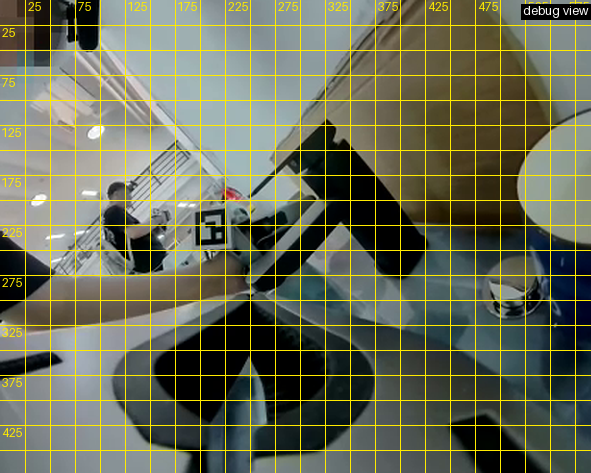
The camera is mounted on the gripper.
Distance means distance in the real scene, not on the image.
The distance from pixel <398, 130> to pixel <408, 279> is 15.1cm.
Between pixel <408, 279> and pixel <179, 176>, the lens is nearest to pixel <408, 279>.
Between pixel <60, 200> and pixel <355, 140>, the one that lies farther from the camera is pixel <60, 200>.
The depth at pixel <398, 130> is 19.4cm.
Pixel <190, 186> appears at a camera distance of 616.8cm.
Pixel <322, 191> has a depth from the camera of 20.1cm.
